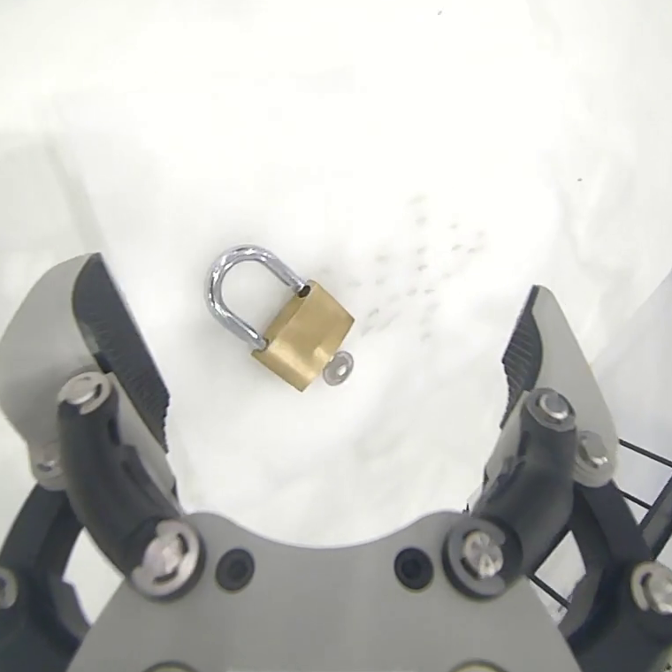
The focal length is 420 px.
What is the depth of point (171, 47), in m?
0.156
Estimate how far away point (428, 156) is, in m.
0.241
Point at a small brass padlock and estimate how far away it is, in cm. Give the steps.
Location: (300, 346)
Opposite edges: (253, 355), (311, 280)
Apparent span = √((311 − 253)² + (355 − 280)²) = 95 px
Actual span ≈ 4.5 cm
Distance = focal length × actual span ÷ apparent span = 420 × 4.5 ÷ 95 = 19.9 cm
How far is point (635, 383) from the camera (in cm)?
250.6
